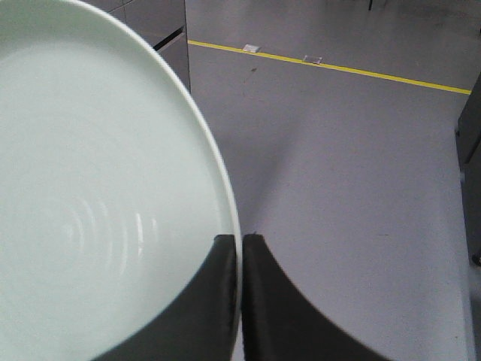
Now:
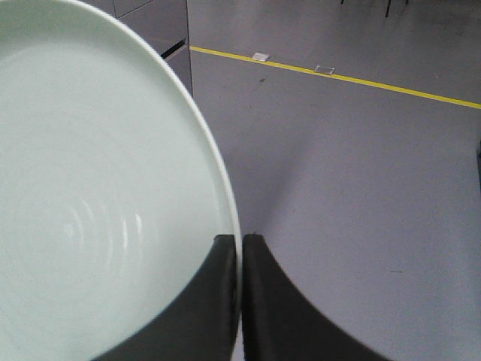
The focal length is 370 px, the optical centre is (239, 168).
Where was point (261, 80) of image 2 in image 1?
[253, 70]
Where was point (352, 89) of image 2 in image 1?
[339, 76]
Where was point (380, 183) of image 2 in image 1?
[367, 160]
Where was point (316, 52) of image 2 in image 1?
[304, 43]
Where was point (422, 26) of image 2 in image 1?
[403, 18]
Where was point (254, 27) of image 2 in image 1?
[243, 21]
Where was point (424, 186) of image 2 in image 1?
[407, 162]
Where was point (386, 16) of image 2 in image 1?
[369, 10]
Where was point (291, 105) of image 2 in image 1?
[282, 92]
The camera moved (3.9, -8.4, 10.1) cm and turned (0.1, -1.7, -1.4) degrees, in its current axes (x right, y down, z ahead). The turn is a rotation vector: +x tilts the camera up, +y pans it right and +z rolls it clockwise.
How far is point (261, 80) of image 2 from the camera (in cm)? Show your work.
In image 1: (253, 70)
Lens distortion: small
With the camera's turn undone = (253, 70) rotated by (-0.1, 1.7, 1.4) degrees = (266, 71)
Disparity in y = 71 − 80 = -9 px, too small to triangulate
Depth by eye ≈ 231.3 cm
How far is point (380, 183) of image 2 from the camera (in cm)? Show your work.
In image 1: (367, 160)
Lens distortion: small
With the camera's turn undone = (367, 160) rotated by (-0.1, 1.7, 1.4) degrees = (380, 164)
Disparity in y = 164 − 183 = -19 px
Pixels from centre = 164 − 168 = -4 px
Depth = (focal length × move down − pixels from centre × move ahead) / disparity = (370 × (-8.4) − (-4) × 10.1) / (-19) = (-3108 − (-40.4)) / (-19) = -3067.6 / (-19) = 161.5 cm
